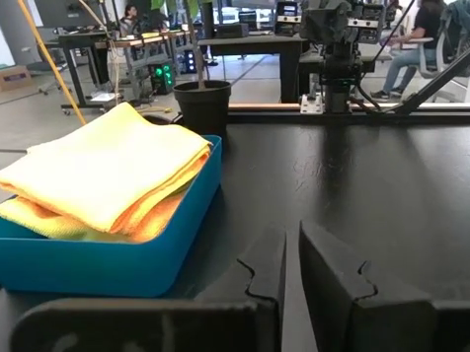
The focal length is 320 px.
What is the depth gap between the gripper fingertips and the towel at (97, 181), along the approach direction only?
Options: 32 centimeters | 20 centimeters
20 centimeters
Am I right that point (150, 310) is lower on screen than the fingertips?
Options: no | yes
yes
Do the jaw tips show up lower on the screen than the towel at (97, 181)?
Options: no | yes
yes
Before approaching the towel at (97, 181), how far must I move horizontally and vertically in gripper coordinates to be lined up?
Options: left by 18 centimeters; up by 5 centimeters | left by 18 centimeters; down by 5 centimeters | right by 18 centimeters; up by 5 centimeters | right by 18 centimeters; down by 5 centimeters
left by 18 centimeters; down by 5 centimeters
